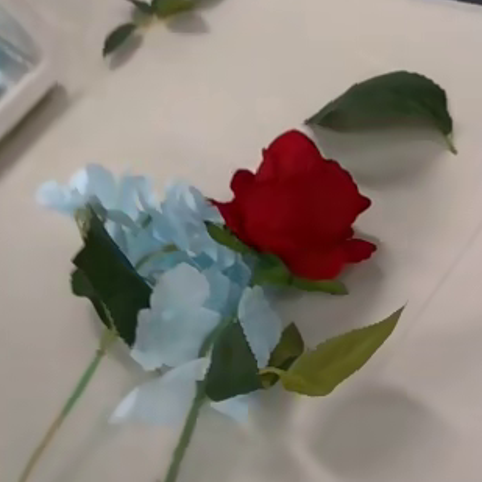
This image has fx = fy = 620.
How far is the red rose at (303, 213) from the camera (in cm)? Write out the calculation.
True size ~ 7.3 cm
Opposite edges: (256, 172), (357, 261)
Size in pixels = sqrt((357 - 256)**2 + (261 - 172)**2) = 135 px
Depth = focal length * true size / size in pixels = 620 * 7.3 / 135 = 33.5 cm
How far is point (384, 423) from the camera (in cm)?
31.0
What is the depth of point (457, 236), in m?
0.346
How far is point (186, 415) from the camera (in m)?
0.349
